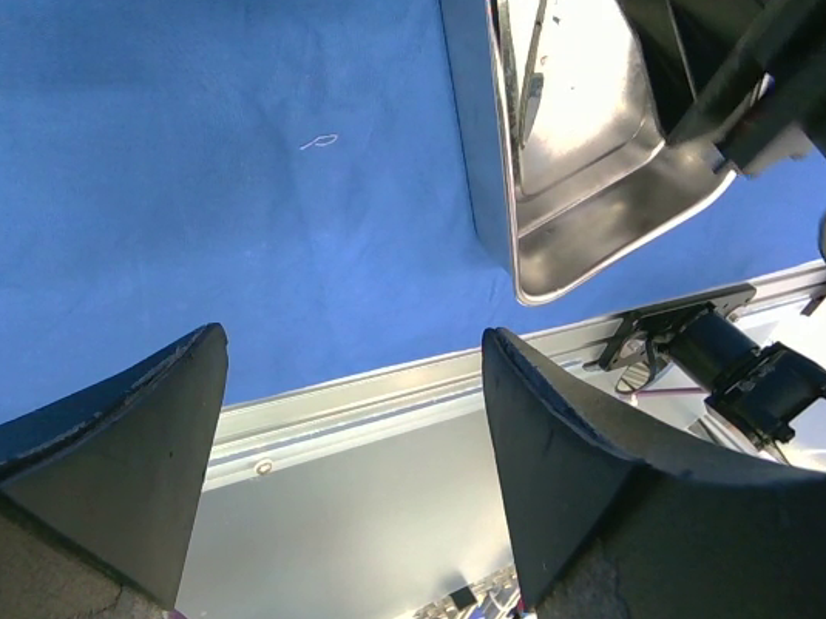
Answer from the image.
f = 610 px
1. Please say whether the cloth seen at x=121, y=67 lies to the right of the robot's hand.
no
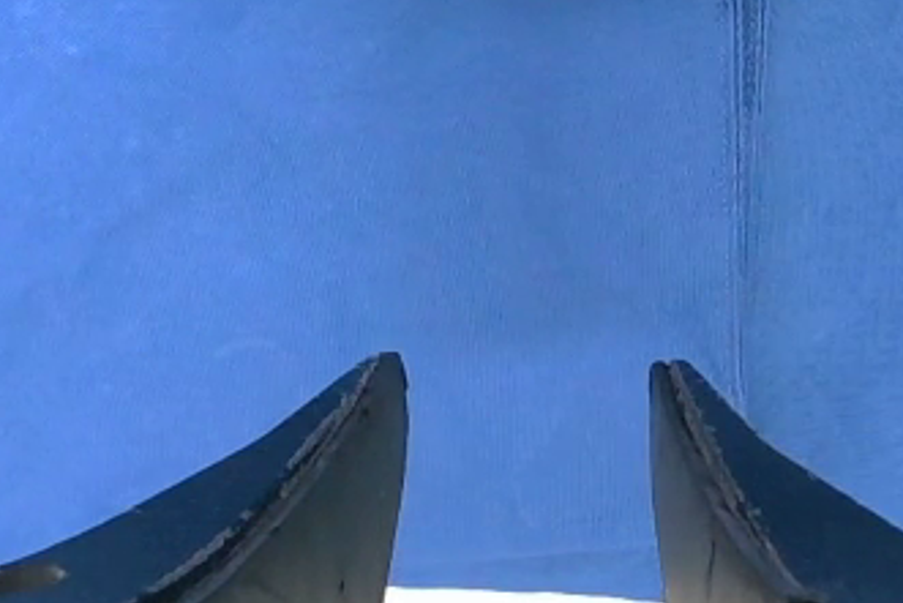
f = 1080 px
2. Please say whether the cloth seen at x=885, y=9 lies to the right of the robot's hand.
yes
